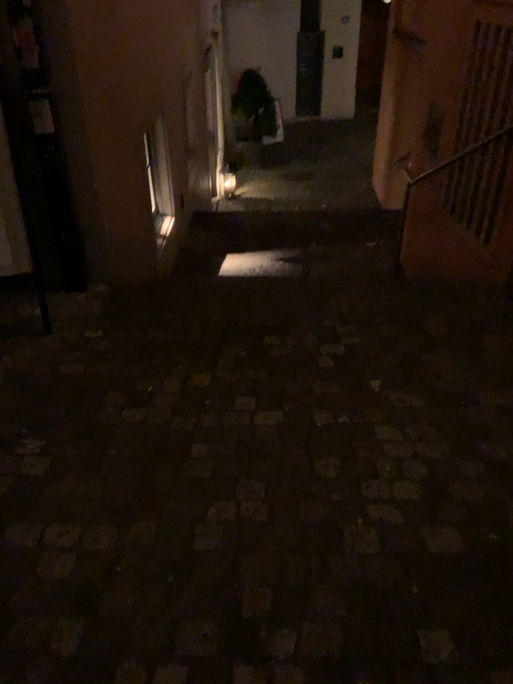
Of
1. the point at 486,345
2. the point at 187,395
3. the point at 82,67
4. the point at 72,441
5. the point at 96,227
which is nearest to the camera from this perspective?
the point at 72,441

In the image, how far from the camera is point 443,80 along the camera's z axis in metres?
3.85

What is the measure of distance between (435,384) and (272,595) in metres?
1.18

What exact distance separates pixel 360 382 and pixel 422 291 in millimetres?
1081

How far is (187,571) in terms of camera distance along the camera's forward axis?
4.82 feet

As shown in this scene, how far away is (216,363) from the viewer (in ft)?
8.03

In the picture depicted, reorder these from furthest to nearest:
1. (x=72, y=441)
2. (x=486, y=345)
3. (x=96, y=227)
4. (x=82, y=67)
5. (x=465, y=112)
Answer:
(x=465, y=112)
(x=96, y=227)
(x=82, y=67)
(x=486, y=345)
(x=72, y=441)

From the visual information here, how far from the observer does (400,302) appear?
3.00 m

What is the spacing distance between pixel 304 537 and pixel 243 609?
11.1 inches

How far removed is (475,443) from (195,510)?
38.2 inches

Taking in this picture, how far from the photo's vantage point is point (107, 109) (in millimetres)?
3012

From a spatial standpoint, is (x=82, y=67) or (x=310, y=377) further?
(x=82, y=67)

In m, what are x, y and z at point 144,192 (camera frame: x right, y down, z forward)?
(-0.75, -0.96, 3.81)

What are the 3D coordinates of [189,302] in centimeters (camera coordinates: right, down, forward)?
(-36, -18, 306)

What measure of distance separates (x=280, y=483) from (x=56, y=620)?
2.38 ft

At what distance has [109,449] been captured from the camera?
193 cm

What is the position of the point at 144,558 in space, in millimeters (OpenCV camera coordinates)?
(-298, 601, 1515)

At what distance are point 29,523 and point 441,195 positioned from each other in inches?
134

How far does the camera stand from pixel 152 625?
1344mm

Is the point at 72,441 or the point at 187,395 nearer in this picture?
the point at 72,441

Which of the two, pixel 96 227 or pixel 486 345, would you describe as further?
pixel 96 227

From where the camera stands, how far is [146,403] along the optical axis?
7.13ft

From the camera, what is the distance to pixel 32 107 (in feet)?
8.18
